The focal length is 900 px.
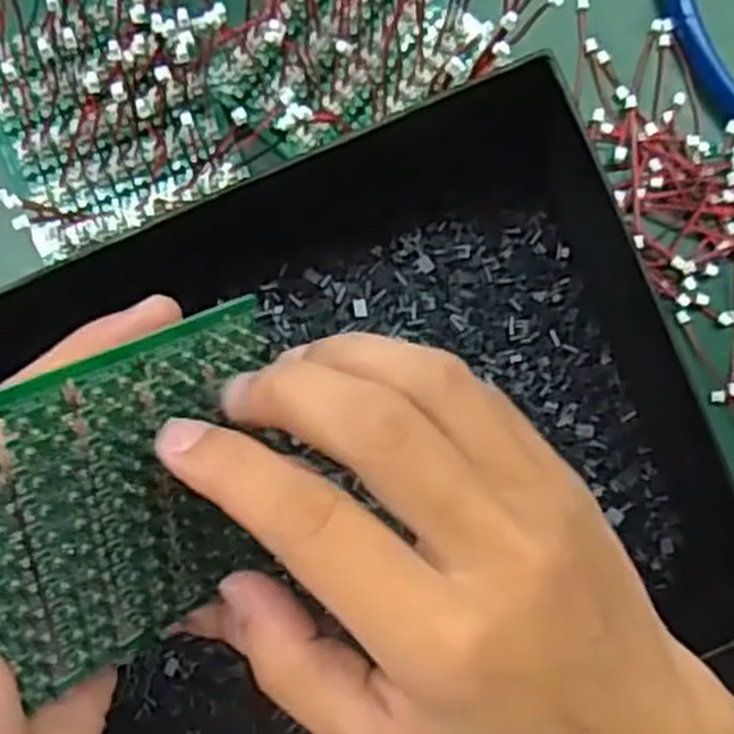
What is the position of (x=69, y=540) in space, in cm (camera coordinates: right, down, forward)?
(-6.9, 4.1, 20.9)

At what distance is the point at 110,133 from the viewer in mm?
351

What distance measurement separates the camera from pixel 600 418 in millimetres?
312

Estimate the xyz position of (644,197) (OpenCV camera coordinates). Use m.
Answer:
(0.107, -0.063, 0.355)

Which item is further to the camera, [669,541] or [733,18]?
[733,18]

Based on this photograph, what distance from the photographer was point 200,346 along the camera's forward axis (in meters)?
0.223

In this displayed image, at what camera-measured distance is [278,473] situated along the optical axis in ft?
0.629

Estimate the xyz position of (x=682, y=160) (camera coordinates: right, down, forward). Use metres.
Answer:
(0.121, -0.078, 0.355)

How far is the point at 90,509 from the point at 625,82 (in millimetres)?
265

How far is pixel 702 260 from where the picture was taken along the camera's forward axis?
35.2 centimetres

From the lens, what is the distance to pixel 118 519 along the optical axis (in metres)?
0.219

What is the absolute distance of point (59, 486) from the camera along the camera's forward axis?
0.204 meters

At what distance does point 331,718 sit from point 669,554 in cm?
15.9

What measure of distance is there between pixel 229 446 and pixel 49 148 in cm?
20.0

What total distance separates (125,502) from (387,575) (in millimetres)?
74

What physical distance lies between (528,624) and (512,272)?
0.508ft

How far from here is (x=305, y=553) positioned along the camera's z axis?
0.186 meters

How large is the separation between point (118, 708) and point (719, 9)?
0.347 m

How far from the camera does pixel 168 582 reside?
236mm
